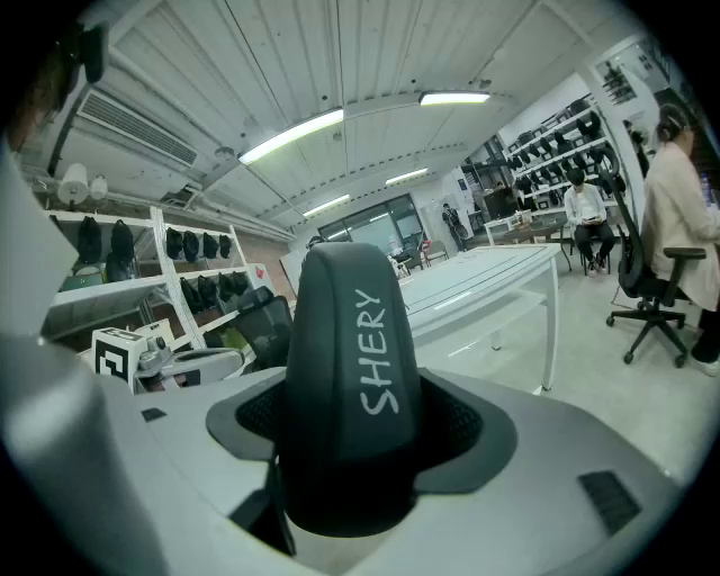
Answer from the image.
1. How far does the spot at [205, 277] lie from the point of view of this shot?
1.114 m.
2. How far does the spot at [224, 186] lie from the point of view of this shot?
1.961 m.
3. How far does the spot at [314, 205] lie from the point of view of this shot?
4.179 m.
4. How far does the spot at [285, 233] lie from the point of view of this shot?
4.277 m.
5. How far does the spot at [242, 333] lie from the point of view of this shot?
1.298 m.
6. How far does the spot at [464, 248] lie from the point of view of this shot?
4.516 m.
